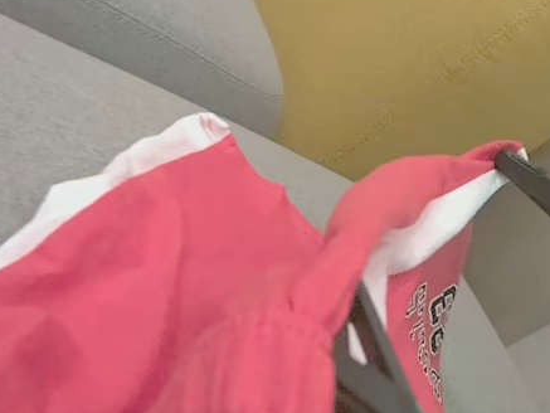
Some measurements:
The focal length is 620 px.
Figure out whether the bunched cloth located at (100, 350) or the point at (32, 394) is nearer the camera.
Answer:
the point at (32, 394)
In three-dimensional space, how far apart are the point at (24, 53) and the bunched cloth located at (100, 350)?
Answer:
168 mm
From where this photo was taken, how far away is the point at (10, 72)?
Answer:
264 mm
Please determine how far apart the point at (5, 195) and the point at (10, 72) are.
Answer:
76 mm
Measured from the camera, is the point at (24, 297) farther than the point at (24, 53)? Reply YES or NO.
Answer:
NO
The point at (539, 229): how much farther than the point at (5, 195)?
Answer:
625 mm
